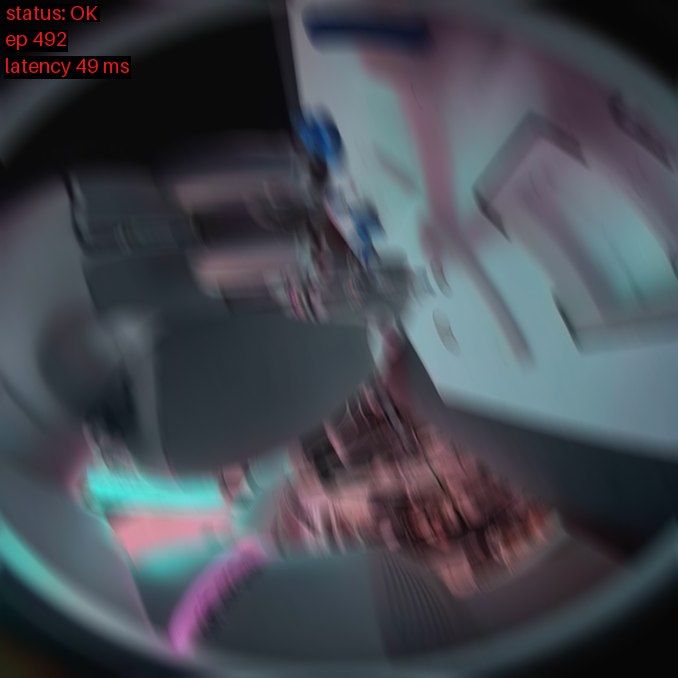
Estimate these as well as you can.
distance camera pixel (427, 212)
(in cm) Roughly 11.0 centimetres from the viewpoint.
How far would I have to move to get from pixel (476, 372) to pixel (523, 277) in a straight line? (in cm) Roughly 9.9 centimetres in a straight line.
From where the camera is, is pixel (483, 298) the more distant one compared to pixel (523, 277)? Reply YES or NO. YES
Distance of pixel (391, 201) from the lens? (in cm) 13.2 centimetres or so.
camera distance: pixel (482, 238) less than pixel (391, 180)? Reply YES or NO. YES
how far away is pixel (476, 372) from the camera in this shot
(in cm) Pixel (476, 372) sits about 15.0 centimetres away.
